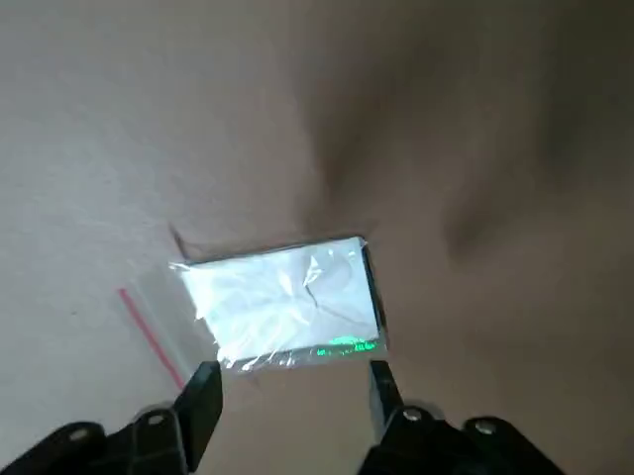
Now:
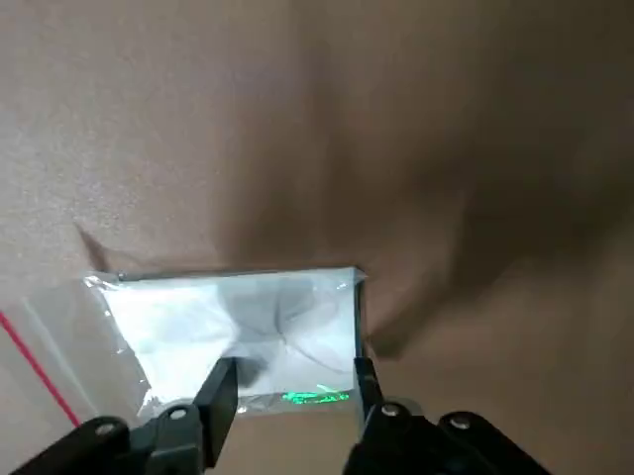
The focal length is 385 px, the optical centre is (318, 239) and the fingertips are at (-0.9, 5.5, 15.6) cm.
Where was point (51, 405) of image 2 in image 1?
[156, 364]
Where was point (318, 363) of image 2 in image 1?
[344, 318]
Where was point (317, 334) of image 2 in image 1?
[340, 294]
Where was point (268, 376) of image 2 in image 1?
[306, 332]
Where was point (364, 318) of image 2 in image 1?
[375, 277]
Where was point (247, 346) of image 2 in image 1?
[287, 308]
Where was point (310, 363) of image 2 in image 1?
[337, 320]
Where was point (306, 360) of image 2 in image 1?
[334, 318]
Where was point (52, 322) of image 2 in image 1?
[152, 298]
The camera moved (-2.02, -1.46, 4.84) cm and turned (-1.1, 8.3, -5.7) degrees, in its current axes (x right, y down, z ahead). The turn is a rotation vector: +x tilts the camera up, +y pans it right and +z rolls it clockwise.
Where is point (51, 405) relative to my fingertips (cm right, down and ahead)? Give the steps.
Match in image 1: (156, 364)
Lens distortion: small
Corrected for the turn = (156, 364) rotated by (1.1, -8.3, 5.7) degrees = (74, 345)
Parallax in y = 345 - 405 = -60 px
Pixels from centre = 345 - 239 = 106 px
Depth = (focal length * move down - pixels from centre * move ahead) / parallax = (385 * (-1.46) - 106 * 4.84) / (-60) = (-562.1 - 513.04) / (-60) = -1075.14 / (-60) = 17.9 cm
Right of the camera ~ -12.5 cm
Down from the camera ~ 7.9 cm
From the fingertips = (right, down, depth) - fingertips = (-12.5, 7.9, 17.9) - (-0.9, 5.5, 15.6) = (-11.6, 2.4, 2.3) cm
If I closed now, would that point be between the fingertips? no
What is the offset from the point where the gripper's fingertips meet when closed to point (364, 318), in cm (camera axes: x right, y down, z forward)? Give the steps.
Match in image 1: (375, 277)
Lens distortion: small
Corrected for the turn = (375, 277) rotated by (1.1, -8.3, 5.7) degrees = (315, 272)
Parallax in x = 315 - 364 = -49 px
Pixels from centre = 315 - 318 = -3 px
Depth = (focal length * move right - pixels from centre * move ahead) / parallax = (385 * (-2.02) - (-3) * 4.84) / (-49) = (-777.7 - (-14.52)) / (-49) = -763.18 / (-49) = 15.6 cm
Right of the camera = (x - centre x) * depth / focal length = (364 - 318) * 15.6 / 385 = 1.9 cm
Down from the camera = (y - centre y) * depth / focal length = (318 - 239) * 15.6 / 385 = 3.2 cm
From the fingertips = (right, down, depth) - fingertips = (1.9, 3.2, 15.6) - (-0.9, 5.5, 15.6) = (2.8, -2.3, 0.0) cm
If I closed now, would that point be between the fingertips? no
